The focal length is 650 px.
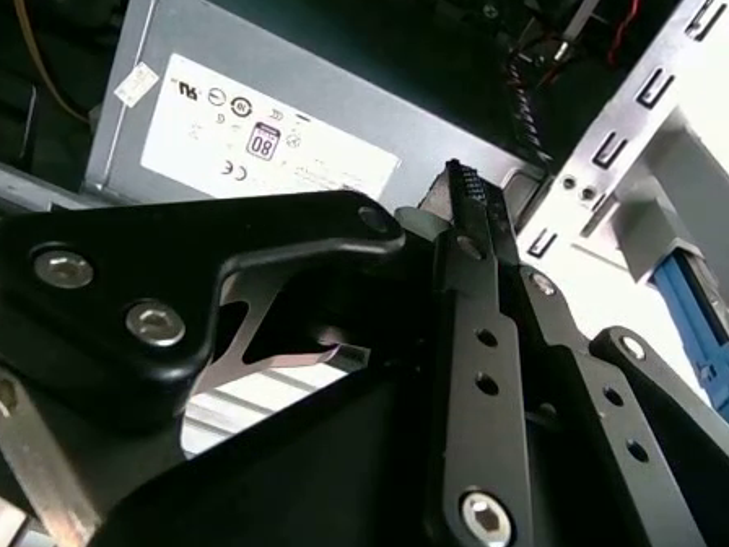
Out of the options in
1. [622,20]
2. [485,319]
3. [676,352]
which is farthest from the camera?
[676,352]

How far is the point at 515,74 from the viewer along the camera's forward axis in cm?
28.7

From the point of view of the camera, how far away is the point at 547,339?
0.103 metres

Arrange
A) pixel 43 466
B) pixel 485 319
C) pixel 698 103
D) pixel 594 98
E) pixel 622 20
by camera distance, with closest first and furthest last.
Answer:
pixel 43 466 < pixel 485 319 < pixel 622 20 < pixel 594 98 < pixel 698 103

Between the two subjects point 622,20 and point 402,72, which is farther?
point 402,72

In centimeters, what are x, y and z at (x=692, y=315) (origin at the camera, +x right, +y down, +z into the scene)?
(16.5, 2.1, 31.1)

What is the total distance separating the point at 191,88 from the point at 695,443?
173 millimetres

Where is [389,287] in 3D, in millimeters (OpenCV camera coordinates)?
(5, 2, 113)

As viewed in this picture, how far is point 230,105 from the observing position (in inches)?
8.12

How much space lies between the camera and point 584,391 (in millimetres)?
89

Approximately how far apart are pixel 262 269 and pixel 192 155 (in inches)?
5.34

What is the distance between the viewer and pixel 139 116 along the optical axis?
8.34 inches

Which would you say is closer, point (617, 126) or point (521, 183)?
point (617, 126)

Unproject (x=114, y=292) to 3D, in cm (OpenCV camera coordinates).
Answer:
(-2.9, 0.2, 7.7)

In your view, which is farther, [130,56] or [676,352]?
[676,352]

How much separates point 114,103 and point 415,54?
0.360 ft

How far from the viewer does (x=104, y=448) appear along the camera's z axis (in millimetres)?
72

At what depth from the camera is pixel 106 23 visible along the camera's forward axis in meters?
0.344

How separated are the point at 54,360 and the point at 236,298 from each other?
1.06 inches

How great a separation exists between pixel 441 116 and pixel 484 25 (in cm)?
14.1

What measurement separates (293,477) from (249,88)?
15.8 centimetres

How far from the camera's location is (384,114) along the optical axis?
20.2 centimetres

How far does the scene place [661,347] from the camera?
0.436m
